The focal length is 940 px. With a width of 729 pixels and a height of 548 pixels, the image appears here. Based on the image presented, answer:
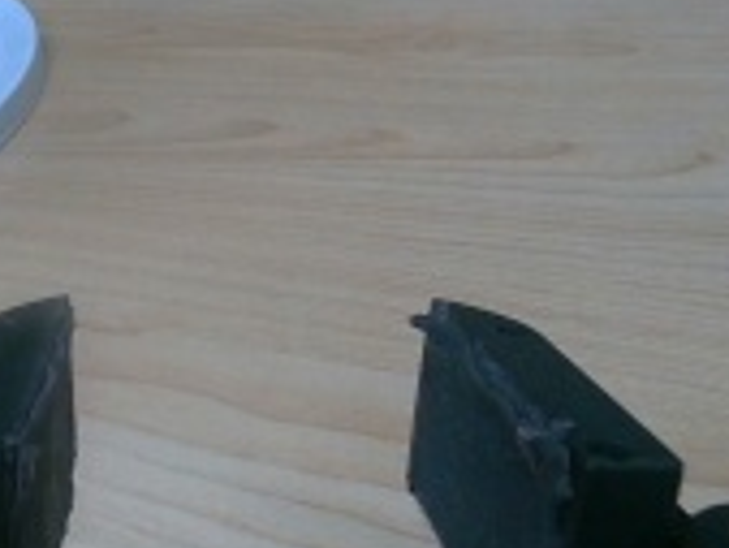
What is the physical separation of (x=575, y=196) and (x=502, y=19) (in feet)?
0.346

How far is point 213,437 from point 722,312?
0.371 feet

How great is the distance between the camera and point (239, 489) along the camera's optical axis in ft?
0.609

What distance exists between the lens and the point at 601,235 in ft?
0.808

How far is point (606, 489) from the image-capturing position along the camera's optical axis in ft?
0.246

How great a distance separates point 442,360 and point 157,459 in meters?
0.111

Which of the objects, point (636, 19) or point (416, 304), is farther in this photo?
point (636, 19)

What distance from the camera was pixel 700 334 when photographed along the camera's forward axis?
0.718 feet

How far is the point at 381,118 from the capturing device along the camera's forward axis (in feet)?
0.969

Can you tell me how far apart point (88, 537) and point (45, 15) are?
0.266 m

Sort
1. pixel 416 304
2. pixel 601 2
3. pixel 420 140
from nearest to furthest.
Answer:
pixel 416 304 < pixel 420 140 < pixel 601 2

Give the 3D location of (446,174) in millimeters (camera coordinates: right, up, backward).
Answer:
(21, 27, -269)

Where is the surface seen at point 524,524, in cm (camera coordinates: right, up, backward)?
(1.3, -2.0, -8.0)

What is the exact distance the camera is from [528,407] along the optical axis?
8.2 centimetres

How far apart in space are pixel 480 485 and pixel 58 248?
0.189m

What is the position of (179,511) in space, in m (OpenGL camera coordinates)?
(-0.037, -0.047, -0.181)

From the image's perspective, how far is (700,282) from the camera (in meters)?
0.232

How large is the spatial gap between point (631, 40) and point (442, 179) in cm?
9.5

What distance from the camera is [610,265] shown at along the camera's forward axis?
23.7 cm

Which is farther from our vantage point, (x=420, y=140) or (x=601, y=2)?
(x=601, y=2)

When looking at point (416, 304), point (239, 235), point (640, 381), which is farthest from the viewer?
point (239, 235)

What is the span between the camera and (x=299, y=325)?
0.731ft
